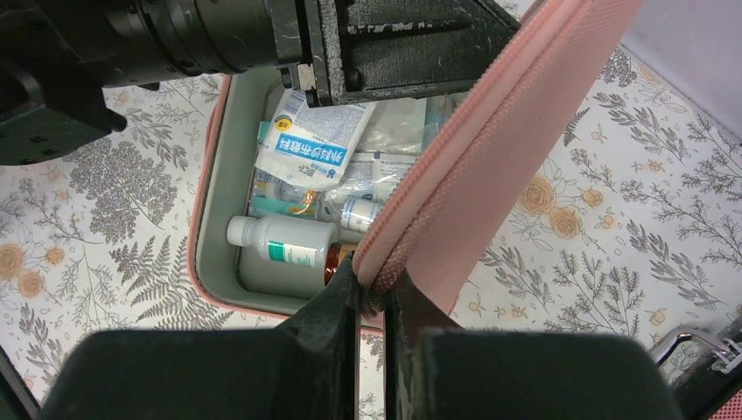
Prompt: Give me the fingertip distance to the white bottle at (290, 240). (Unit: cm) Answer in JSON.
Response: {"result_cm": 20.6}

